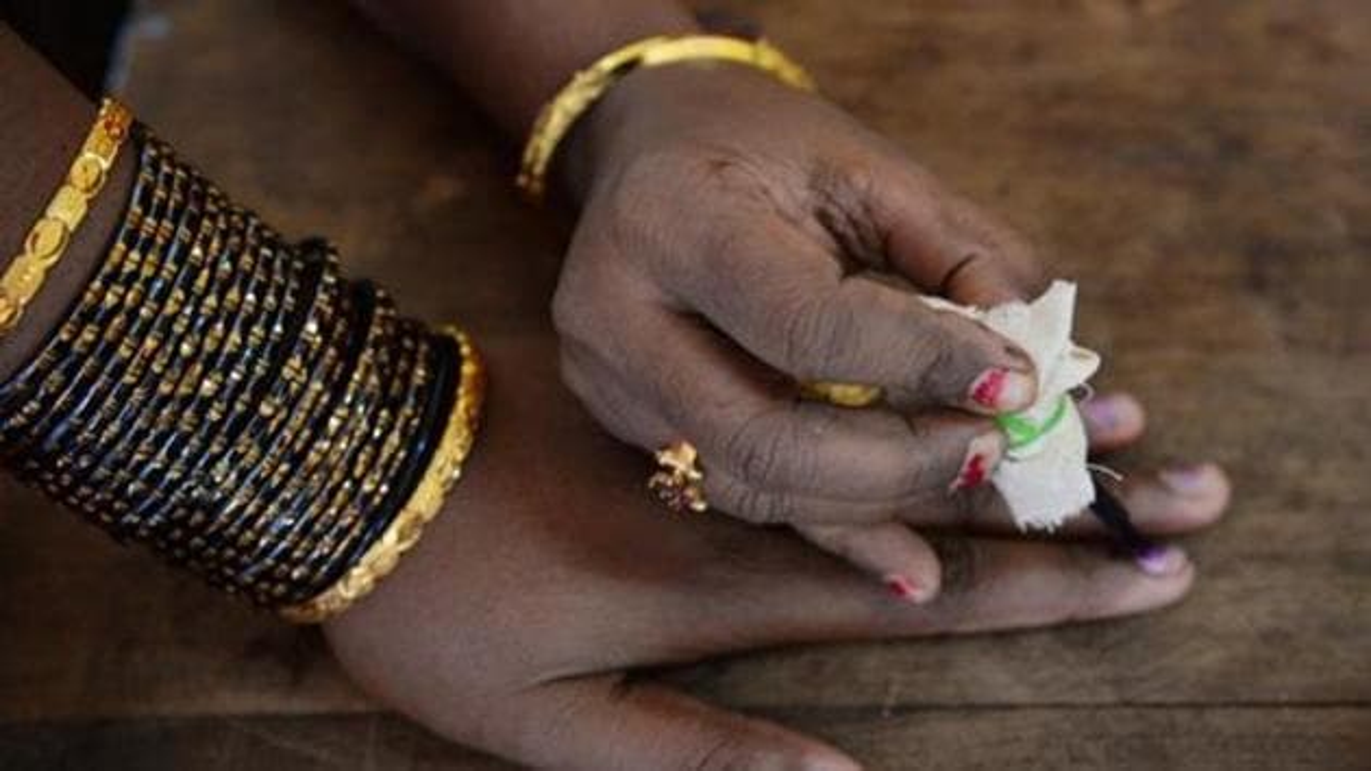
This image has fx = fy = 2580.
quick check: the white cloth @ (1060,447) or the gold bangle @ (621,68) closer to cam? The white cloth.
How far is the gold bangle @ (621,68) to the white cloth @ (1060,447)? 0.129 meters.
